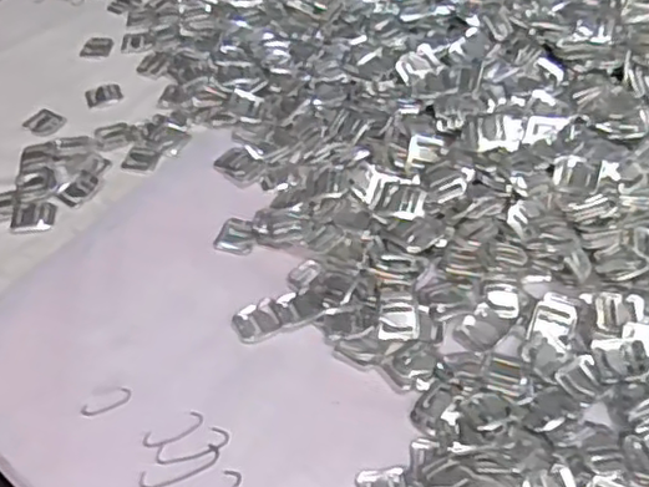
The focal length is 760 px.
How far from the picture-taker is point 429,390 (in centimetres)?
51.1

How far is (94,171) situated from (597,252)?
0.424m

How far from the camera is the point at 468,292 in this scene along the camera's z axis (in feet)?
1.852

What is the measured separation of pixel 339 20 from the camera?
78.0cm

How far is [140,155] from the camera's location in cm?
68.6

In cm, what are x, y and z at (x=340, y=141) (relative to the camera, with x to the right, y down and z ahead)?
(1.4, -8.7, 65.3)

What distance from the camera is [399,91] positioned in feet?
2.150

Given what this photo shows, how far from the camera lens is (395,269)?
1.863ft

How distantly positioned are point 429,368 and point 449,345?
0.081 ft

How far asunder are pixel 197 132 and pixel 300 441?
326 mm

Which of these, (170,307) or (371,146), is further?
(371,146)

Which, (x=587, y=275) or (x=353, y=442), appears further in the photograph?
(x=587, y=275)

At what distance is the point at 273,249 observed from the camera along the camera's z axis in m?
0.600

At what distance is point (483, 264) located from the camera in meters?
0.572

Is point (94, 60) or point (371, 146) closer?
point (371, 146)

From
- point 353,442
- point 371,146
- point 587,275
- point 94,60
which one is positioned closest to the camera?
point 353,442

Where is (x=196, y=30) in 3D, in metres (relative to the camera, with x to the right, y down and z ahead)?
(-0.134, -0.222, 0.793)

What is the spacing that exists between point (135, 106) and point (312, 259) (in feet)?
0.869

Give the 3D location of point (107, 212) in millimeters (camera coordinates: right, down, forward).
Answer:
(-184, -26, 644)

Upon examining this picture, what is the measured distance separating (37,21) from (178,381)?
515mm

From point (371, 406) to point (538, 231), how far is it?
7.28 inches

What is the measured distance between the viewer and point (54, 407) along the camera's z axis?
518 mm

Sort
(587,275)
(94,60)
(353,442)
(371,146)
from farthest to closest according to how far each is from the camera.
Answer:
(94,60) → (371,146) → (587,275) → (353,442)
